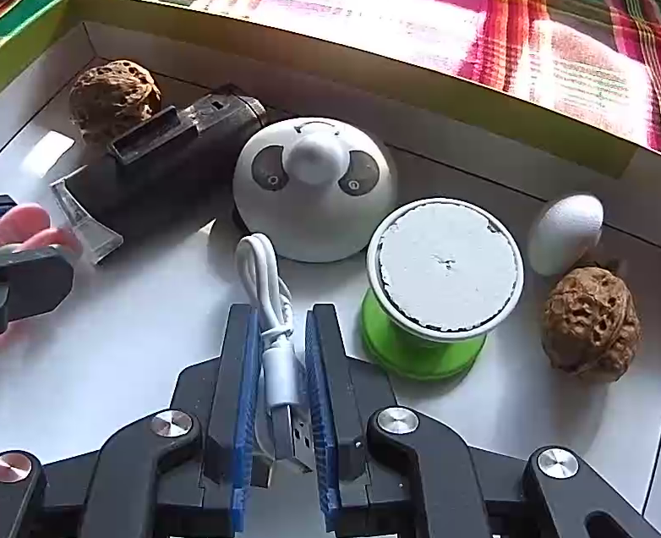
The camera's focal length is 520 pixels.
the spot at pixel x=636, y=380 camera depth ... 12.7 cm
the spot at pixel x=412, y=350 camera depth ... 12.7 cm
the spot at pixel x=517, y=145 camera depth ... 14.1 cm
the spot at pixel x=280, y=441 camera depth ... 10.7 cm
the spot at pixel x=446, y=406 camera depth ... 12.6 cm
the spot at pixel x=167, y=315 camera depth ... 13.6 cm
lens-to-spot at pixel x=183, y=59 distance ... 16.9 cm
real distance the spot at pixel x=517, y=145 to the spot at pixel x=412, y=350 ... 6.5 cm
